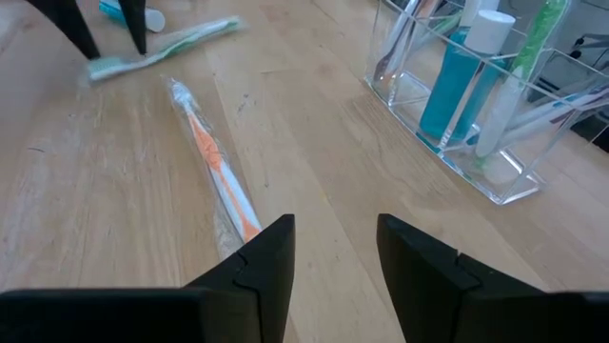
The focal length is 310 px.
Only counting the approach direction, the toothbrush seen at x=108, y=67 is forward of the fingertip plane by 21.3 centimetres.
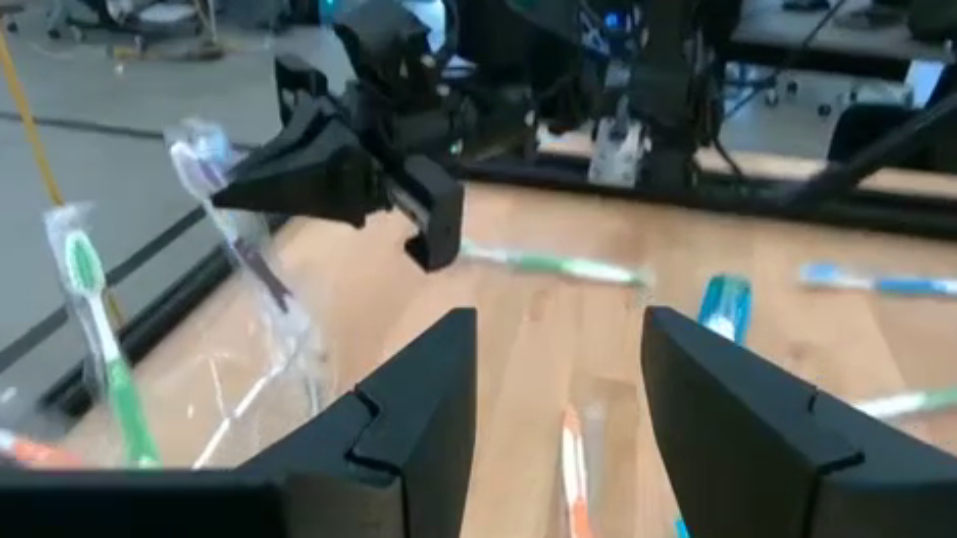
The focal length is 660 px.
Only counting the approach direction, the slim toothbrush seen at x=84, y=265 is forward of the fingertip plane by 19.5 centimetres.
